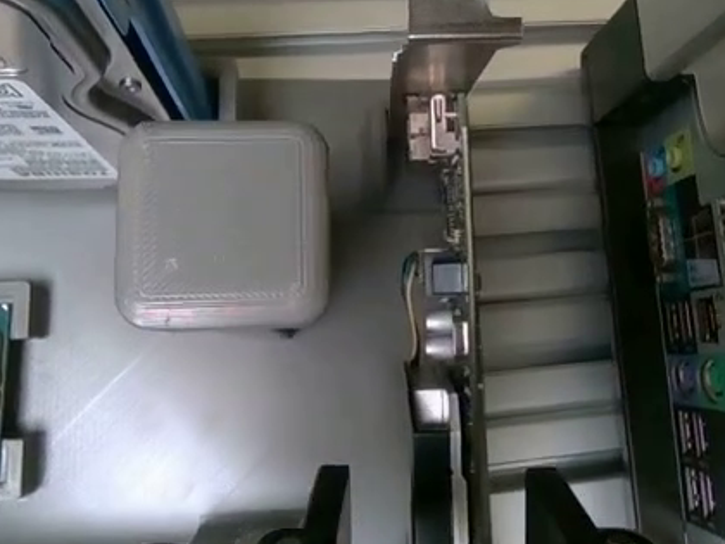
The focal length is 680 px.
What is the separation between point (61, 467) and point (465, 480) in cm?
13.6

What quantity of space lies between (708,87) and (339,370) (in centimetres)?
14.4

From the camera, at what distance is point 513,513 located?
233 mm

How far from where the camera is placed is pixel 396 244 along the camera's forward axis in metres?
0.235

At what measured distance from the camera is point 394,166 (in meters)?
0.239

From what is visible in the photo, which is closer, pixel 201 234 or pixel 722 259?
pixel 201 234

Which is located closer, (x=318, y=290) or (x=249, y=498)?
(x=318, y=290)

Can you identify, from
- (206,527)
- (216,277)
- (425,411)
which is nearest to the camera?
(216,277)

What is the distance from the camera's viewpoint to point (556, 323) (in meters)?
0.240

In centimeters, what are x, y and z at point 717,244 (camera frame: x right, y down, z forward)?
(10.2, -0.8, 19.0)

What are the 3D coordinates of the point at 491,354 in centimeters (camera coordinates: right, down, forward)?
(4.5, 2.9, 23.8)

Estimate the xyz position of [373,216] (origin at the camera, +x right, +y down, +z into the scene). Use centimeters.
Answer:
(0.4, -1.9, 23.6)

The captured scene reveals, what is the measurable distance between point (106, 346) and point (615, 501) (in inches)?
7.03

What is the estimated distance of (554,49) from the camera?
0.252 meters

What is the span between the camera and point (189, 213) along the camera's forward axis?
9.2 cm

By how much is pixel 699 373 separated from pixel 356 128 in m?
0.138

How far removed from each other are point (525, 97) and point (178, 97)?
0.138 meters

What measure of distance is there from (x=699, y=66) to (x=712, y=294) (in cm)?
6.7

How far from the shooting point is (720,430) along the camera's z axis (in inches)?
7.72

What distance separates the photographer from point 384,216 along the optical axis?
236 mm

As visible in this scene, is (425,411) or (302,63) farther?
(302,63)

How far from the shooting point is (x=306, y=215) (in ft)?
0.304

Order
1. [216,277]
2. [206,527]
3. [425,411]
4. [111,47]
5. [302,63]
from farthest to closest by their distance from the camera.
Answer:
[302,63]
[206,527]
[425,411]
[111,47]
[216,277]
